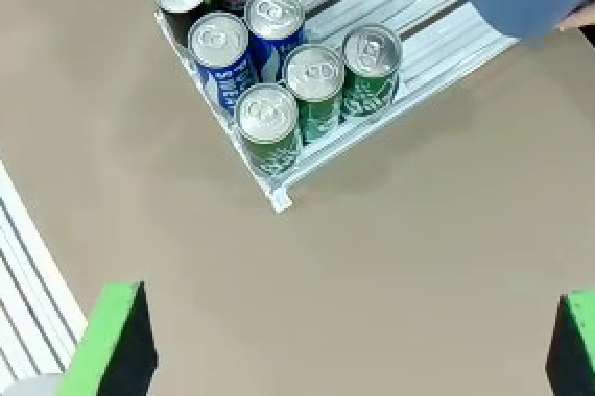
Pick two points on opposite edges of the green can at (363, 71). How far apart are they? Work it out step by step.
True size: about 4.3 cm
Opposite edges: (345, 71), (397, 71)
Apparent size = 397 - 345 = 52 px
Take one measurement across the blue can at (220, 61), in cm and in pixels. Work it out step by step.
True size: about 4.4 cm
Opposite edges: (198, 69), (248, 53)
Apparent size = sqrt((248 - 198)^2 + (69 - 53)^2) = 52 px
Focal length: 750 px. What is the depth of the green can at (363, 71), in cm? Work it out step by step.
Depth = focal length * true size / apparent size = 750 * 4.3 / 52 = 62.0 cm
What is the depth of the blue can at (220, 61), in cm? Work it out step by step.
Depth = focal length * true size / apparent size = 750 * 4.4 / 52 = 63.5 cm
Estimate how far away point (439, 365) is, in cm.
67.1
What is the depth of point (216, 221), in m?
0.717
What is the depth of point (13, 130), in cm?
74.8
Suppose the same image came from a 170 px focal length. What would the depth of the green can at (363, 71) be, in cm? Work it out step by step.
Depth = focal length * true size / apparent size = 170 * 4.3 / 52 = 14.1 cm
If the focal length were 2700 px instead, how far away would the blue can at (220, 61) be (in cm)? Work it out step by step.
Depth = focal length * true size / apparent size = 2700 * 4.4 / 52 = 228.5 cm
